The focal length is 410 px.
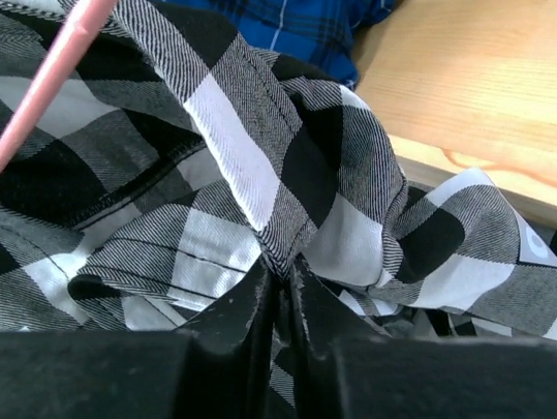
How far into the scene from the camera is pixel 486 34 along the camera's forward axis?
1.256 feet

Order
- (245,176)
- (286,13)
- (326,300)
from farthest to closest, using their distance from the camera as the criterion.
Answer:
(286,13)
(245,176)
(326,300)

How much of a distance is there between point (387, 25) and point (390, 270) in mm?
446

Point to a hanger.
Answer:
(59, 63)

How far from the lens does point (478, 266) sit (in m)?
0.18

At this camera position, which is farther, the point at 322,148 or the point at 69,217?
the point at 69,217

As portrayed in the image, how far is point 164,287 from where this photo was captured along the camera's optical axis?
0.16m

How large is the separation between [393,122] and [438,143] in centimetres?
6.9

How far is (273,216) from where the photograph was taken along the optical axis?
0.408 feet

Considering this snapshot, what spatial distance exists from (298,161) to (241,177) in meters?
0.03

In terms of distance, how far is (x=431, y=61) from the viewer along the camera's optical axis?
422 mm

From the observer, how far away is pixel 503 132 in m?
0.32

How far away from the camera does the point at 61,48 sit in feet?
0.26

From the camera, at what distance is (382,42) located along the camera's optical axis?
1.640 feet

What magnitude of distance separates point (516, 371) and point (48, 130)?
0.561ft

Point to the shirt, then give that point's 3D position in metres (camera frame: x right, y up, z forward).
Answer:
(271, 187), at (-0.002, 0.007, 0.127)

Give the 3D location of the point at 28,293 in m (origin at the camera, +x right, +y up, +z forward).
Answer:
(-0.098, -0.033, 0.161)

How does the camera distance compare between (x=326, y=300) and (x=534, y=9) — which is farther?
(x=534, y=9)

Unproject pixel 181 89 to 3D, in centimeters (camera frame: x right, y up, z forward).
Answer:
(-2.6, 3.2, 10.8)
